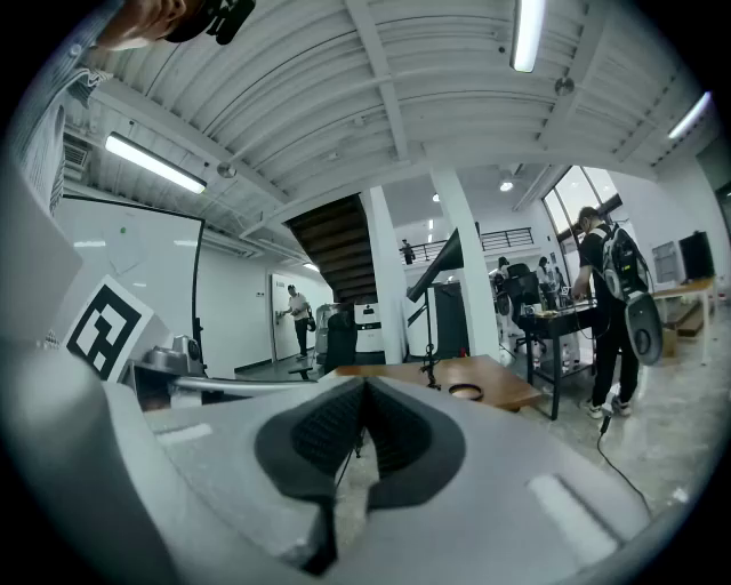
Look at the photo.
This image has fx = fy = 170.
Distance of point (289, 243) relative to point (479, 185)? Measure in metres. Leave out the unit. 6.39
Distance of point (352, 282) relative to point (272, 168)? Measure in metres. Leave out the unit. 2.39
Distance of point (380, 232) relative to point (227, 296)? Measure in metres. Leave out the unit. 2.96
